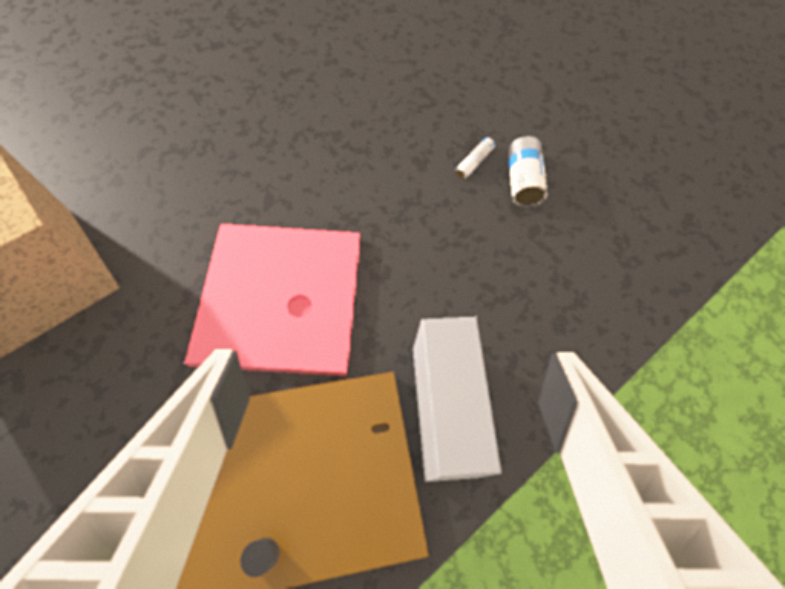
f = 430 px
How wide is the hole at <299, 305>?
about 0.7 in
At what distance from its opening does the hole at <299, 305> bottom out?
about 0.2 in
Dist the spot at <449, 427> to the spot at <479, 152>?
about 9.3 in
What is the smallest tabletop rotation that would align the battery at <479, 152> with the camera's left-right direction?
about 52°
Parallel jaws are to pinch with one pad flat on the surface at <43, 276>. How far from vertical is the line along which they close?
about 90°
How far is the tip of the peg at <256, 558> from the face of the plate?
about 0.7 in
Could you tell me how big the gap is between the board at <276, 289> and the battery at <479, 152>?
about 4.0 in
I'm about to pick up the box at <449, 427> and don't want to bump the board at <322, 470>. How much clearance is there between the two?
about 0.3 in
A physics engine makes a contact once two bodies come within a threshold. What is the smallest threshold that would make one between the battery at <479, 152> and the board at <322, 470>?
about 6.9 in
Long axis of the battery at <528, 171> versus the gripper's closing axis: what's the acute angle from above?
about 88°
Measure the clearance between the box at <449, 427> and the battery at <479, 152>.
about 5.7 in
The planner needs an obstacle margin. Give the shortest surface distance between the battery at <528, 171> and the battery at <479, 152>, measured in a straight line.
about 0.5 in
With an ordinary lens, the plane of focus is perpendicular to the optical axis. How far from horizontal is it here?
about 25°
